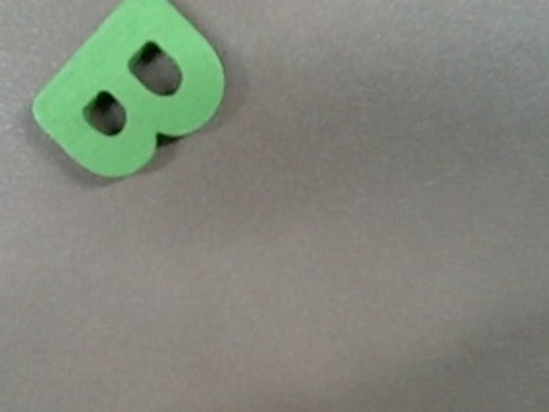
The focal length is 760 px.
[request] How wide does the hand have to open to take the green letter at (95, 77) in cm?
[reply] 3.1 cm
[request] Please tell me the depth of the green letter at (95, 77) as seen from the camera. Report lengths in cm.
[reply] 13.3 cm
